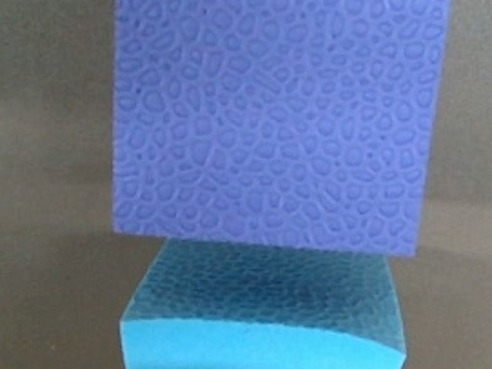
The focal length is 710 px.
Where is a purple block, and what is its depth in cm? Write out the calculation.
Pixel: (278, 51)
Edge pixels: (117, 74), (434, 99)
Span in pixels = sqrt((434 - 117)^2 + (99 - 74)^2) = 318 px
Real span: about 5.4 cm
Distance from the camera = focal length * real span / span in pixels = 710 * 5.4 / 318 = 12.1 cm
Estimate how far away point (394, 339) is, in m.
0.137
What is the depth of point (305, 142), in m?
0.121
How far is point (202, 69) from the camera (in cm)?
11.8
